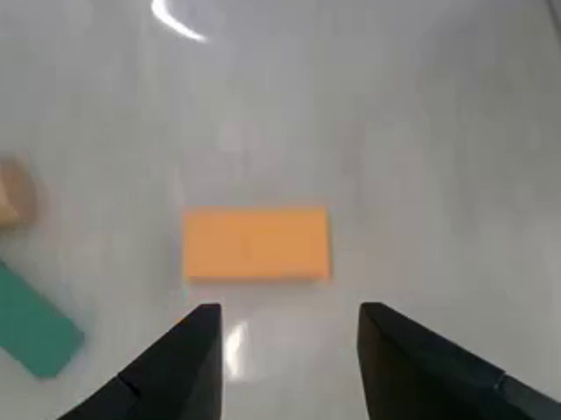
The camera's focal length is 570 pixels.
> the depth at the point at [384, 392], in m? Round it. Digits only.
0.09
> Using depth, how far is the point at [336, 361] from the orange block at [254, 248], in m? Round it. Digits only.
0.06
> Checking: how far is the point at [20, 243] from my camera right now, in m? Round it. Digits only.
0.25
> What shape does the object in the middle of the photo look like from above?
A rectangle
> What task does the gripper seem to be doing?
Picking up a block
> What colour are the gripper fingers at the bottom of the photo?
Black
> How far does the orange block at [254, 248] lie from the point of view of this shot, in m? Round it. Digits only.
0.23
